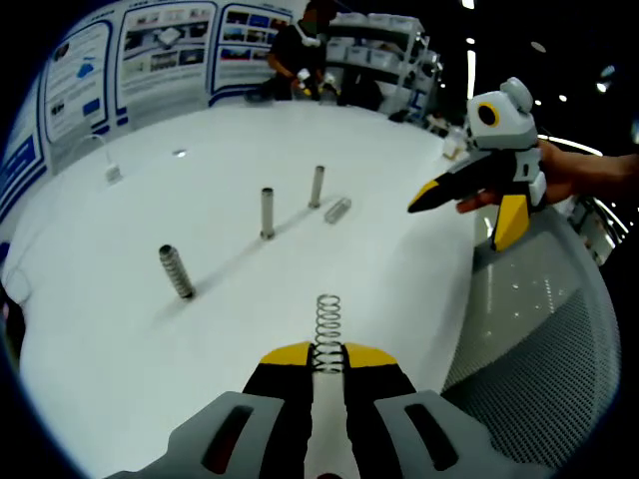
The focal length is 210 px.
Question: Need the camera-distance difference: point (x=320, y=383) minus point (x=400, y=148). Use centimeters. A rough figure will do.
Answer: About -51 centimeters.

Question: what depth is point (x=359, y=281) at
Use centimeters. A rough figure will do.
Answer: About 20 centimeters.

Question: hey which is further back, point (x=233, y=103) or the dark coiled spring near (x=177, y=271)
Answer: Point (x=233, y=103).

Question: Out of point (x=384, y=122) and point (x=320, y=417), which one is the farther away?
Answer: Point (x=384, y=122).

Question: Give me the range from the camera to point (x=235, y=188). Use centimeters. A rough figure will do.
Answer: About 29 centimeters.

